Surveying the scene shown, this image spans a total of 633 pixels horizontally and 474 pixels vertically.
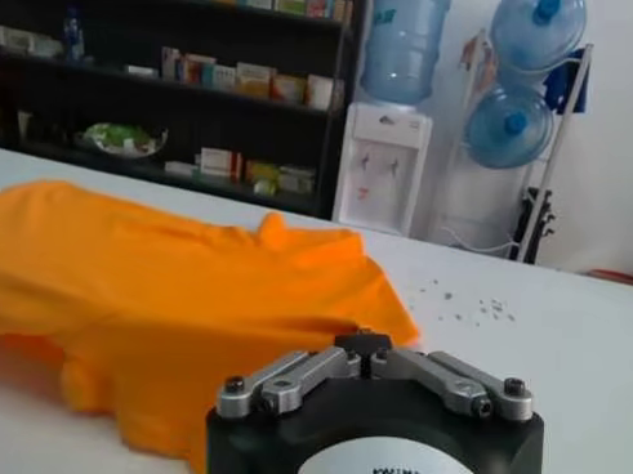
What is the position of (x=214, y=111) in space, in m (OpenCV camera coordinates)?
(-0.464, -0.575, 1.962)

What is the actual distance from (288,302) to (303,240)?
0.14 meters

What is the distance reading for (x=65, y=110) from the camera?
2151mm

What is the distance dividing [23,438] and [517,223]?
1.90 m

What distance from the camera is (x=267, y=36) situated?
1.80 meters

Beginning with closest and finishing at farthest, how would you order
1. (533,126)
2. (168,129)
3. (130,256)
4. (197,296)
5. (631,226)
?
(197,296), (130,256), (533,126), (631,226), (168,129)

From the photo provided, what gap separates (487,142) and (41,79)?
208.8 centimetres

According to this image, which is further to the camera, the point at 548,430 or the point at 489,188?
the point at 489,188

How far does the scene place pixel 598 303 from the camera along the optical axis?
1.622 ft

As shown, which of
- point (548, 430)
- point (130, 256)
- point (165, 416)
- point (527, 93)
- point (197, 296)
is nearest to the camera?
point (165, 416)

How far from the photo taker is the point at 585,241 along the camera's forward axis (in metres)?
1.79

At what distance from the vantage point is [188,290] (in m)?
0.42

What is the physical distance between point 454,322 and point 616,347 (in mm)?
170

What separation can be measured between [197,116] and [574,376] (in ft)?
6.34

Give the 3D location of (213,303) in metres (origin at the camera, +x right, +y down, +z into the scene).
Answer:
(-0.096, 0.062, 0.400)

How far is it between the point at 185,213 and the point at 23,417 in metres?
0.36

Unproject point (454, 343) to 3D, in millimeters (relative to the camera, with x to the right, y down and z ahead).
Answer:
(129, 100, 388)

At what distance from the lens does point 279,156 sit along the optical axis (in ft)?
6.44

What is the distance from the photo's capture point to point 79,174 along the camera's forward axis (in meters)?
0.69

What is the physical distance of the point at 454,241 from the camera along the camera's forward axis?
1870 millimetres

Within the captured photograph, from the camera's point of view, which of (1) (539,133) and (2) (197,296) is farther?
(1) (539,133)

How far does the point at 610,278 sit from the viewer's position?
1790 millimetres

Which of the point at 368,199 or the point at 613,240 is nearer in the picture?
the point at 368,199
